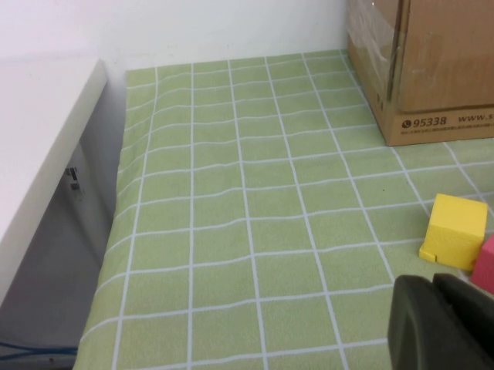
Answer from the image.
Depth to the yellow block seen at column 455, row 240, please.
32.1 centimeters
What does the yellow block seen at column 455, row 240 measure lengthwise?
4.9 centimeters
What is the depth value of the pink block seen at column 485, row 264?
30.8 centimeters
